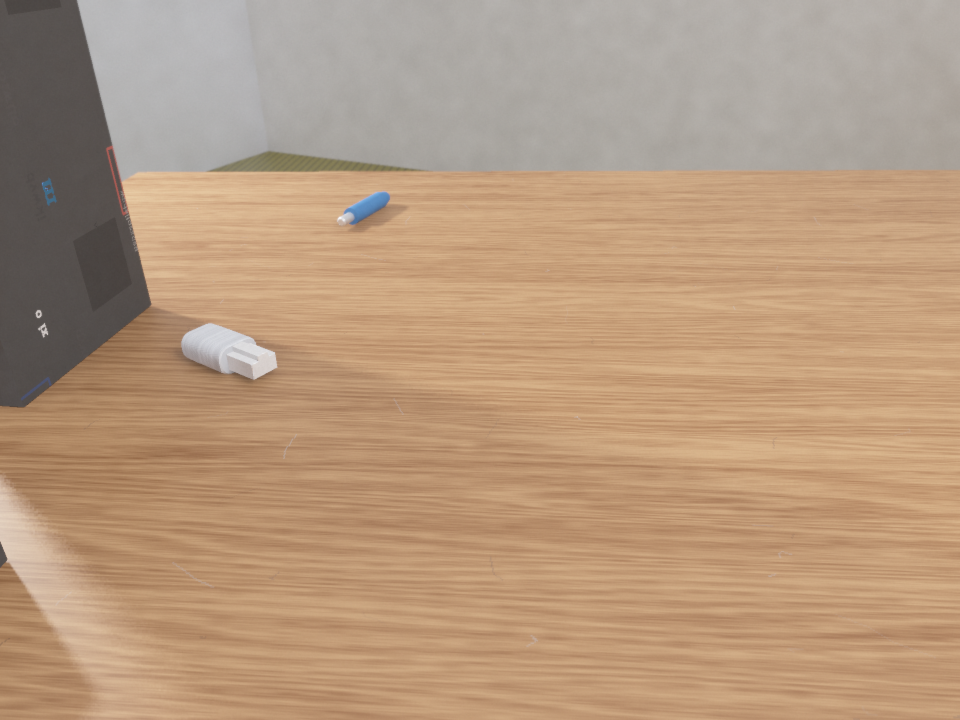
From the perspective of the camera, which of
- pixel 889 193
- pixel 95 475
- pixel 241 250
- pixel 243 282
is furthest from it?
pixel 889 193

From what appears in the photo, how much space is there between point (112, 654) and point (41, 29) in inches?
8.95

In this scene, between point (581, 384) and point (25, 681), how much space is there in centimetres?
19.3

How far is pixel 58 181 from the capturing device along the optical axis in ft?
0.994

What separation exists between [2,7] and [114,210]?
8.8 cm

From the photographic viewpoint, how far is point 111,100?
3453 millimetres

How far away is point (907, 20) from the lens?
2695mm

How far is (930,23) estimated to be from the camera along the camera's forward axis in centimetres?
266.8

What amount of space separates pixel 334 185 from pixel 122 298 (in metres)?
0.221

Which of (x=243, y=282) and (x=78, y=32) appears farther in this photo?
(x=243, y=282)

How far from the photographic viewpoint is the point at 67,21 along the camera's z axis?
0.995ft

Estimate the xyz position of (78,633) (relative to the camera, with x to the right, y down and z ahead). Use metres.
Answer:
(-0.099, 0.067, 0.196)

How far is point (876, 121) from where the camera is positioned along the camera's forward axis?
2869 mm

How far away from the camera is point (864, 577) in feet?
0.674

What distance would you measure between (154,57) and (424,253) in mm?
3727

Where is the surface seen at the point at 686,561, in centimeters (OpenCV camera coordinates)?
(5.5, 5.4, 21.2)

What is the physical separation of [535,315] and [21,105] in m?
0.211

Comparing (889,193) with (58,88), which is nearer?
(58,88)

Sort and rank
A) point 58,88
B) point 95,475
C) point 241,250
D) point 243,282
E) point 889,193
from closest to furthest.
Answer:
1. point 95,475
2. point 58,88
3. point 243,282
4. point 241,250
5. point 889,193

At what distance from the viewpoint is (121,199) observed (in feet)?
1.124

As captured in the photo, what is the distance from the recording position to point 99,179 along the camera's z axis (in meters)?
0.327

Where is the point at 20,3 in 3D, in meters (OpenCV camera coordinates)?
(-0.161, -0.125, 0.279)

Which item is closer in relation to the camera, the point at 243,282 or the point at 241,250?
the point at 243,282
